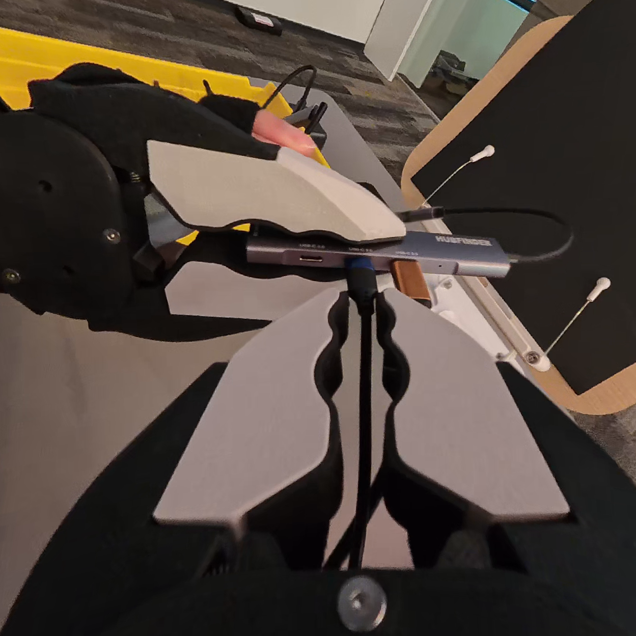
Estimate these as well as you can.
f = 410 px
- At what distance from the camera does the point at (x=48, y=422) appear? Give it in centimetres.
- Roughly 33.0 cm from the viewpoint.
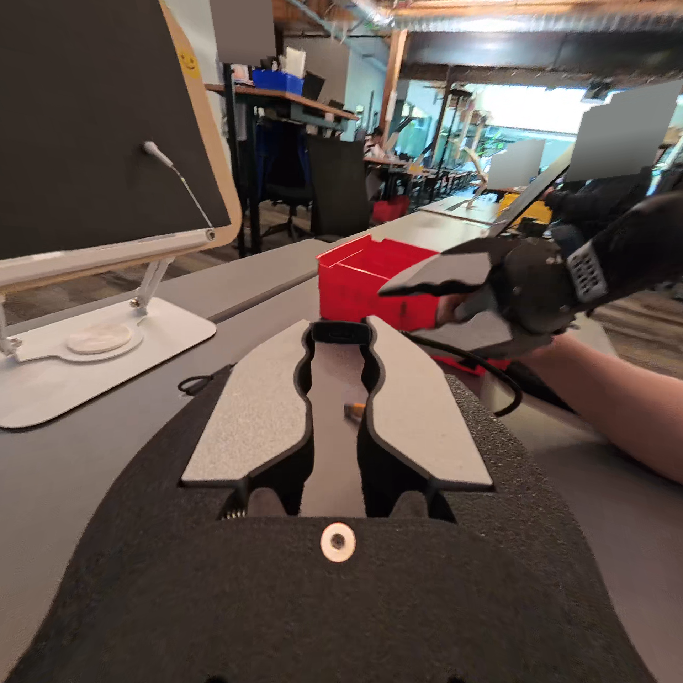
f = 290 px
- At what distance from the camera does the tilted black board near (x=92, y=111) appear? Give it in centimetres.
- Roughly 24.0 cm from the viewpoint.
